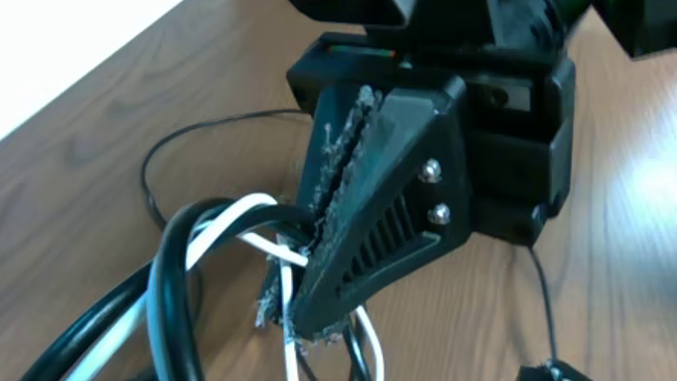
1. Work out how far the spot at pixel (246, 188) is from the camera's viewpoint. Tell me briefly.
The spot at pixel (246, 188) appears at a camera distance of 49.6 cm.
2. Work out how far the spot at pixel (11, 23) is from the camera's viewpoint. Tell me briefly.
The spot at pixel (11, 23) appears at a camera distance of 52.4 cm.
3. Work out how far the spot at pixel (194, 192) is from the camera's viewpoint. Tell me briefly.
The spot at pixel (194, 192) appears at a camera distance of 48.9 cm.
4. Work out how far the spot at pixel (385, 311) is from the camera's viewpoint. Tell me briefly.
The spot at pixel (385, 311) appears at a camera distance of 39.7 cm.
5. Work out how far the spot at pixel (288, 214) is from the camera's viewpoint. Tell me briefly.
The spot at pixel (288, 214) appears at a camera distance of 13.7 cm.
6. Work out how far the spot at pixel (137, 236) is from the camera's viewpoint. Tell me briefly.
The spot at pixel (137, 236) appears at a camera distance of 44.2 cm.
